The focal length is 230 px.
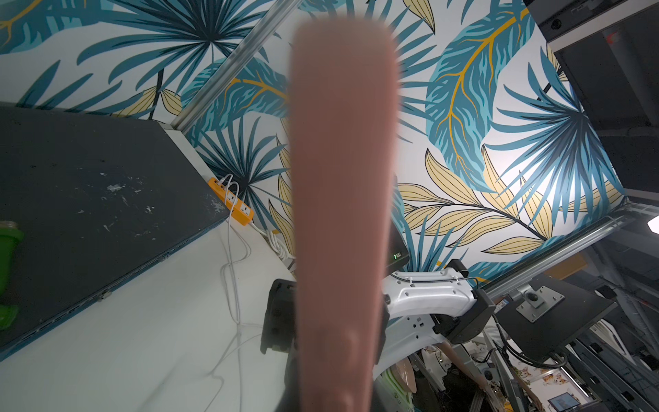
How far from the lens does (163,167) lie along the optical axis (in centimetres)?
51.2

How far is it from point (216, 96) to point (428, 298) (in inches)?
30.68

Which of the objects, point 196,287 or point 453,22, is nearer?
point 196,287

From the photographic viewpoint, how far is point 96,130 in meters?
0.429

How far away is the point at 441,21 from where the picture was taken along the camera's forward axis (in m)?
0.606

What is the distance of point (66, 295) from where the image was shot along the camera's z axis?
10.74 inches

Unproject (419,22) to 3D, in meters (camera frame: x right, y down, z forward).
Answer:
(0.240, -0.457, 0.614)

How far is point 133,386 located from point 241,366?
17.9cm

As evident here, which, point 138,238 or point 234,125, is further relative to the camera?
point 234,125

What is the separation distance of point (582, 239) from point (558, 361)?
1.071 feet

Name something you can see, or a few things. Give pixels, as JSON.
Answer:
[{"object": "phone", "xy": [342, 178]}]

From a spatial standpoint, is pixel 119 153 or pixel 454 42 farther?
pixel 454 42

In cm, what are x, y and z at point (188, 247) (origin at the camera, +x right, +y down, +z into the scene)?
(-30.7, 8.6, 50.2)

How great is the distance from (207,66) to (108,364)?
0.659m

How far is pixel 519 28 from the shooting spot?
584 millimetres

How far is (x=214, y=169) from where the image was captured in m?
0.789

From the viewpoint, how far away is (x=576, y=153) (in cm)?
63.1

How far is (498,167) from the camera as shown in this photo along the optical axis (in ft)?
2.183
